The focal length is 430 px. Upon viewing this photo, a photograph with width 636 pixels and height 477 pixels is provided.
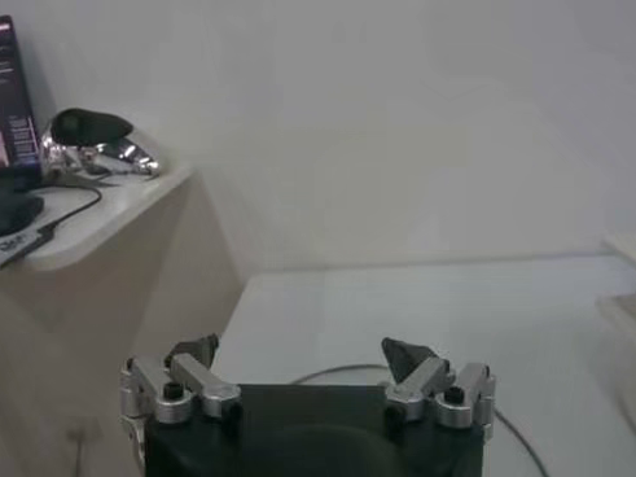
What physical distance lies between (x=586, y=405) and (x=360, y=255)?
1.233 feet

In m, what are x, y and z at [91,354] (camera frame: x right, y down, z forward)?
(-0.489, 0.249, 0.877)

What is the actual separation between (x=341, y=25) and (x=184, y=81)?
9.75 inches

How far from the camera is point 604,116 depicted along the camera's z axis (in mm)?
613

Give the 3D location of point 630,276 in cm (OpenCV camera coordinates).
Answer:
(43.0, 5.3, 61.8)

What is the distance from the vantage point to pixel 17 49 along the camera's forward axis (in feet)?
2.08

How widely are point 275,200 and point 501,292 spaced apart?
36.7 cm

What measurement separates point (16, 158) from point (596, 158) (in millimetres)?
908

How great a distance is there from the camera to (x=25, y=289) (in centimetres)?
83.1

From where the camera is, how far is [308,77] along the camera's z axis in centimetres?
62.4

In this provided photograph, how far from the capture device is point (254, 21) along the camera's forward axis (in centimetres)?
59.9

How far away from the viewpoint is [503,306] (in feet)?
1.92

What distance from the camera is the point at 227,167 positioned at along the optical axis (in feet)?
2.26

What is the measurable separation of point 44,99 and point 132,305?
1.317 feet

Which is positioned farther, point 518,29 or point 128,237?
point 128,237

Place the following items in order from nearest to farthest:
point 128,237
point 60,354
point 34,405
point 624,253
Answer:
1. point 624,253
2. point 128,237
3. point 60,354
4. point 34,405

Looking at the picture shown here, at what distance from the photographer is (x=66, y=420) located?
96.8 centimetres

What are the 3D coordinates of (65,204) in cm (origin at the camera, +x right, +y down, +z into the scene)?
(-33.1, -4.5, 53.1)

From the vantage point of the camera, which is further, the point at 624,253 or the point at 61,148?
the point at 61,148

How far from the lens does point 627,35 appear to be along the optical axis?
572mm

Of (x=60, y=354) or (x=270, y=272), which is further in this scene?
(x=60, y=354)

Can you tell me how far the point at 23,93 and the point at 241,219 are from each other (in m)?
0.41

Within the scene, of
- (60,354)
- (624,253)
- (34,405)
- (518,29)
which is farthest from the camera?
(34,405)
